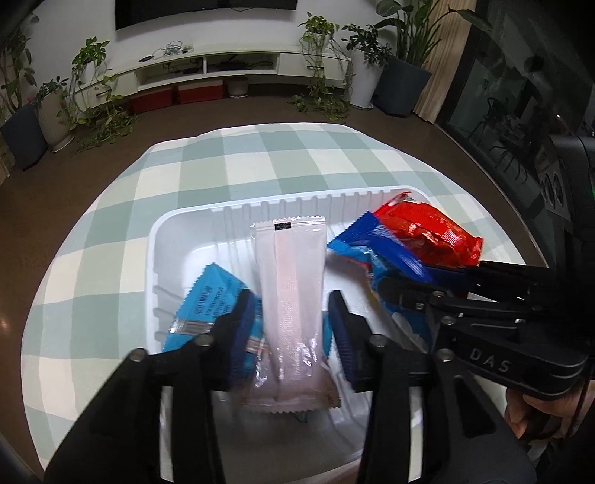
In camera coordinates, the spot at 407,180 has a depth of 11in.
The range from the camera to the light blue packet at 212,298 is 5in.
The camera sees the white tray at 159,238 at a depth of 6in.
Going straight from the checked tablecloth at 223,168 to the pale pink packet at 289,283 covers 7in.
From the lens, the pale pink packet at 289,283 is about 4in away.
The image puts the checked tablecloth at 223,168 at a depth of 10in.
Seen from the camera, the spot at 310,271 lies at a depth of 4in.
